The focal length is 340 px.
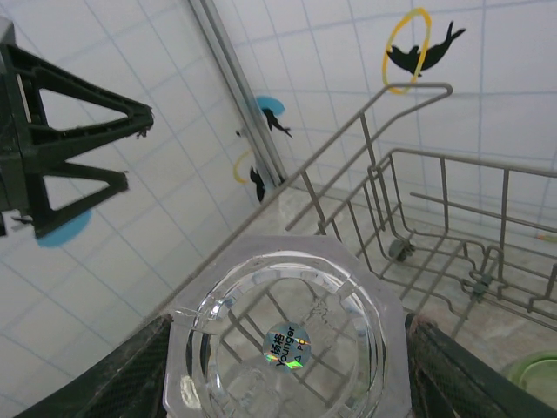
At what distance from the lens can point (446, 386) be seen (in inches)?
2.70

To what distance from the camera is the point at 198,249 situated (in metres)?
0.688

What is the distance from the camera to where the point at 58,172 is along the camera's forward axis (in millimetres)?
267

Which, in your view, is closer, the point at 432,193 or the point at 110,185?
the point at 110,185

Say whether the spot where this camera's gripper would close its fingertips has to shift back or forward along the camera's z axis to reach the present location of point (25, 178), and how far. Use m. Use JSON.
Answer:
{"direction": "forward", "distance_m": 0.081}

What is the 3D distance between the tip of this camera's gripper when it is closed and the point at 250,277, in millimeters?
20

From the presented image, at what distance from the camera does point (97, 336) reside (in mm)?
582

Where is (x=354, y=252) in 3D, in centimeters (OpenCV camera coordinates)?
(11.1, 6.5, 52.1)

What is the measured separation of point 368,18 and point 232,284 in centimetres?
41.2

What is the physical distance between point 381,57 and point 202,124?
33.7 centimetres

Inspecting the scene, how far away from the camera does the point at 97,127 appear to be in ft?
0.633

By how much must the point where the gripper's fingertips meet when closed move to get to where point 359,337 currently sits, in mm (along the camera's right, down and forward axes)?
(21, 2, 3)

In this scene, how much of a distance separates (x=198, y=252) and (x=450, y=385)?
0.656 m

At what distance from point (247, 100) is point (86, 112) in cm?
27.7

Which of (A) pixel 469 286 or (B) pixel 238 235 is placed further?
(B) pixel 238 235

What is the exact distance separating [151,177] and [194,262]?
0.200 meters

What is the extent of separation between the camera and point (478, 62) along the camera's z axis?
0.361 meters

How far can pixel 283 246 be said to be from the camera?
0.108 m

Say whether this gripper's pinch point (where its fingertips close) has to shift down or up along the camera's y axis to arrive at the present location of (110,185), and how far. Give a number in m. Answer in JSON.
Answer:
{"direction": "up", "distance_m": 0.055}

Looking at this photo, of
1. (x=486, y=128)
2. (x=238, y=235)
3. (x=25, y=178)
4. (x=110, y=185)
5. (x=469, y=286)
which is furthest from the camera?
(x=238, y=235)

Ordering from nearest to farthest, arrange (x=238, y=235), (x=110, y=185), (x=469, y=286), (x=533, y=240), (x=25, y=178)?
1. (x=25, y=178)
2. (x=110, y=185)
3. (x=469, y=286)
4. (x=533, y=240)
5. (x=238, y=235)

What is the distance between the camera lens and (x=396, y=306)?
94 mm

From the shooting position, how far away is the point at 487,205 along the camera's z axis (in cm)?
47.3

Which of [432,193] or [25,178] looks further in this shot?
[432,193]

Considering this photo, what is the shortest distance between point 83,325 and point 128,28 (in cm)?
47.6

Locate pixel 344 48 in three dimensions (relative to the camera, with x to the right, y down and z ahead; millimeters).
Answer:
(84, -216, 455)

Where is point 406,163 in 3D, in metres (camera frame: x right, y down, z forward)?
(0.191, -0.071, 0.519)
